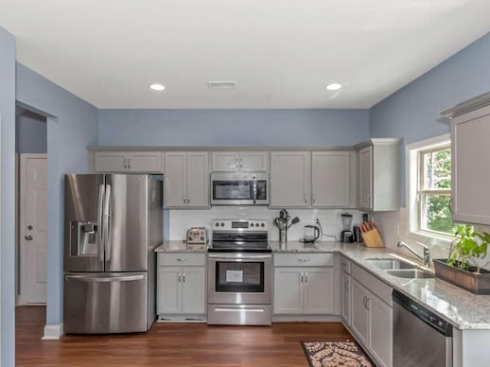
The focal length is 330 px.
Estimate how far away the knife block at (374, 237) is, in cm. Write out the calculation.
Edge pixels: (361, 232), (383, 246)
Actual size: about 32.6 cm
Apparent size = sqrt((383 - 361)^2 + (246 - 232)^2) = 26 px
Depth = focal length * actual size / apparent size = 330 * 32.6 / 26 = 413.8 cm
